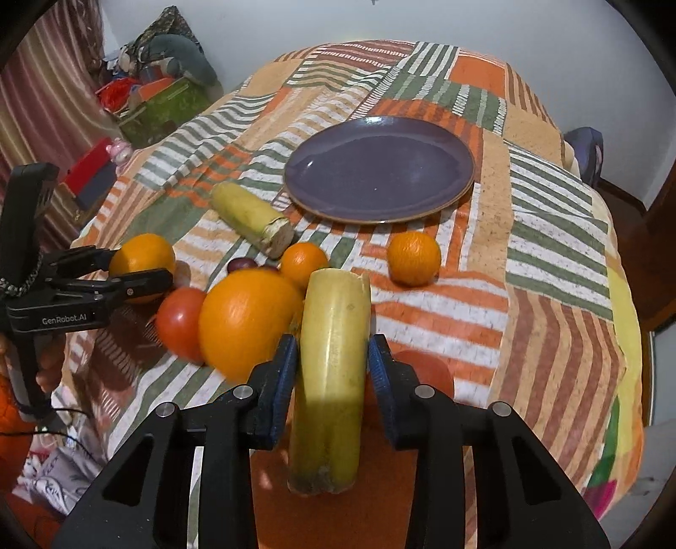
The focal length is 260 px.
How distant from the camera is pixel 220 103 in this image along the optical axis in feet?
1.364

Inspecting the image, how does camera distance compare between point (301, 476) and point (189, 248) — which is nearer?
point (301, 476)

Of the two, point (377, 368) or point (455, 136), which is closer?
point (377, 368)

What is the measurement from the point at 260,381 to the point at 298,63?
58.8 centimetres

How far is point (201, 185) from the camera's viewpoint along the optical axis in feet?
0.974

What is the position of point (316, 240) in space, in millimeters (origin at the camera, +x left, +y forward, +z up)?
(11, 207, 32)

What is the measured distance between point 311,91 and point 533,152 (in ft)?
1.258

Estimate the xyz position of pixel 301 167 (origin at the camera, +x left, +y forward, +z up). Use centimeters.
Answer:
(3.0, 25.4, 11.7)

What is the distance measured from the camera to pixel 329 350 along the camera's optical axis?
100 millimetres

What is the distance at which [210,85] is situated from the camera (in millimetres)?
1133

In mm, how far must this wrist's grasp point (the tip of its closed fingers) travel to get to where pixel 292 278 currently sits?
59

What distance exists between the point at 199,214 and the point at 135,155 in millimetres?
255

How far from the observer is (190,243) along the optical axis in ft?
0.778

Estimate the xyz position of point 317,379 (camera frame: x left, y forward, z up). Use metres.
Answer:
(0.005, 0.095, -0.038)

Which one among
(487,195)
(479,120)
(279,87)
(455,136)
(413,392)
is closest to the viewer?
(413,392)

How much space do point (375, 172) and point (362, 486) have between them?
254 millimetres

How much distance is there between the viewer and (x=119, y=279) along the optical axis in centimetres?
13.4

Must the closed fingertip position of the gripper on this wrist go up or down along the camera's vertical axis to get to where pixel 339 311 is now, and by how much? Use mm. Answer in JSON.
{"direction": "up", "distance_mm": 24}

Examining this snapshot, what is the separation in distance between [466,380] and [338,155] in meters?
0.245

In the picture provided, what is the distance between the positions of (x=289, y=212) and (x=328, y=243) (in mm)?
60

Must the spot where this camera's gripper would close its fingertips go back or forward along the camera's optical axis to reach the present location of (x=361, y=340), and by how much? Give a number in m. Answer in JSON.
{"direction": "back", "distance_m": 0.024}

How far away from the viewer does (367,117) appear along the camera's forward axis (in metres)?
0.283

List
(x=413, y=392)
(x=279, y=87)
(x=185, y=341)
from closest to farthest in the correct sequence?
(x=413, y=392)
(x=185, y=341)
(x=279, y=87)

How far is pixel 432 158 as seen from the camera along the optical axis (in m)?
0.232

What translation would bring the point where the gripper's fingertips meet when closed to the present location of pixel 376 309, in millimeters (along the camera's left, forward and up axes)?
(-28, 34, 18)

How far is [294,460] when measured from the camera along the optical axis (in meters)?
0.084

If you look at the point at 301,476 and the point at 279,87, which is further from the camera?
the point at 279,87
